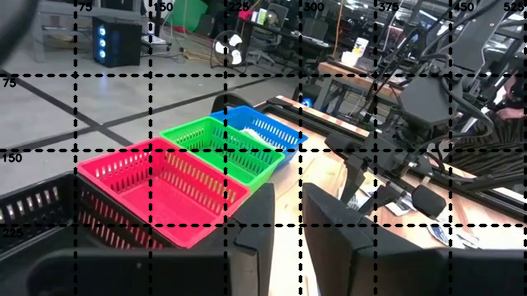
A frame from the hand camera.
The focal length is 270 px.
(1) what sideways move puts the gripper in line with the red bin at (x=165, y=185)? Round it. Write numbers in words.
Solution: Left six inches
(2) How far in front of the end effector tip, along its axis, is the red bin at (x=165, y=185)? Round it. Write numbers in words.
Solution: Nine inches
